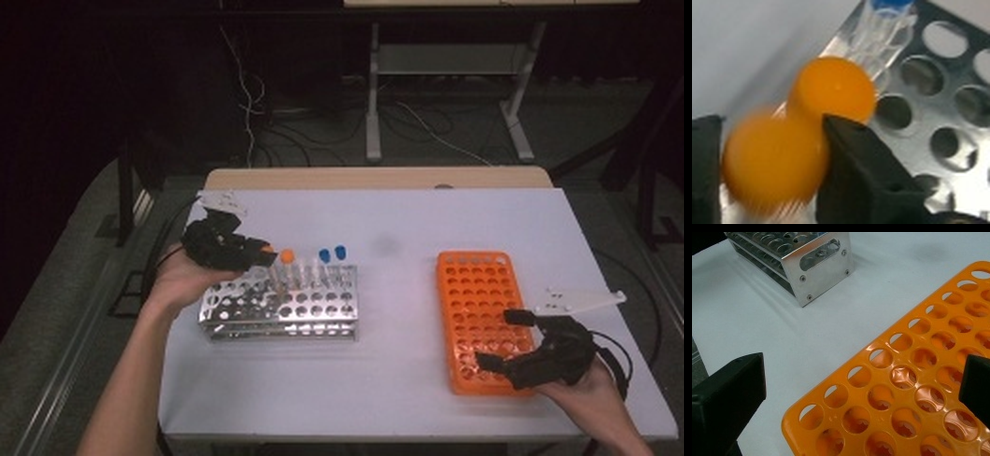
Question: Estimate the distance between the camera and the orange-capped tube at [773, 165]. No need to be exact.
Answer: 90mm

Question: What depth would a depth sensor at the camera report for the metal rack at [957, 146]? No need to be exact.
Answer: 188mm

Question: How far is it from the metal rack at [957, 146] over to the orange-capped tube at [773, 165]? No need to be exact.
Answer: 112mm

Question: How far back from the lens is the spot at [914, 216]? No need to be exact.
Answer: 79mm

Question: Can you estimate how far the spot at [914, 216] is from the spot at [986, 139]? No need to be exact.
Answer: 122mm

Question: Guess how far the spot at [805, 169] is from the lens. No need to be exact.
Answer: 92mm

